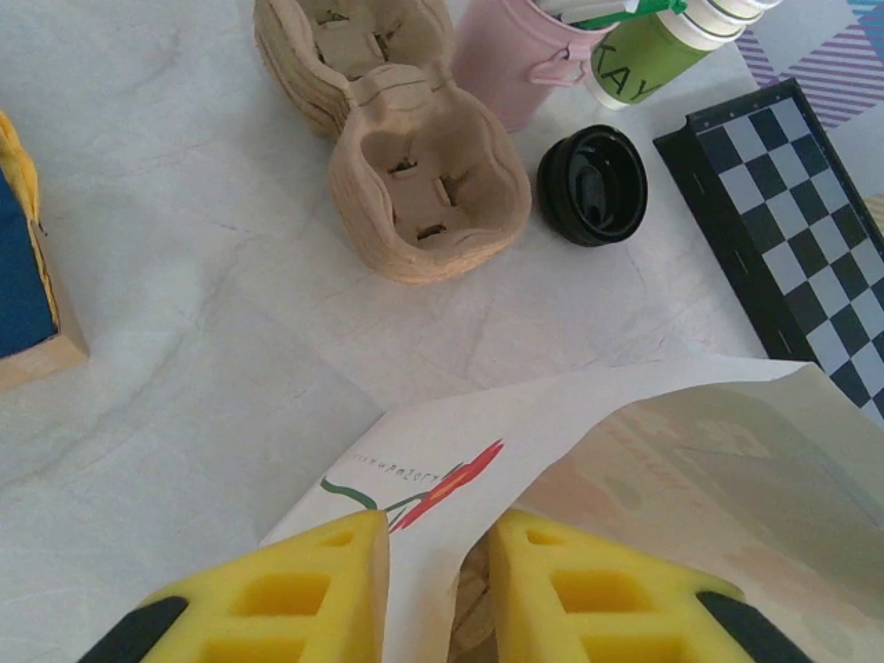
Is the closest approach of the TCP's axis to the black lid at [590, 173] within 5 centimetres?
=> No.
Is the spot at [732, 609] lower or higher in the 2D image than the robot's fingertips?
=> Lower.
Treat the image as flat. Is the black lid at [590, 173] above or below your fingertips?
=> Above.
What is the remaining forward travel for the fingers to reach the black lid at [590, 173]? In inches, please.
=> ~14.7 inches.
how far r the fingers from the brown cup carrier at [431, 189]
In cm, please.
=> ~29.3 centimetres.
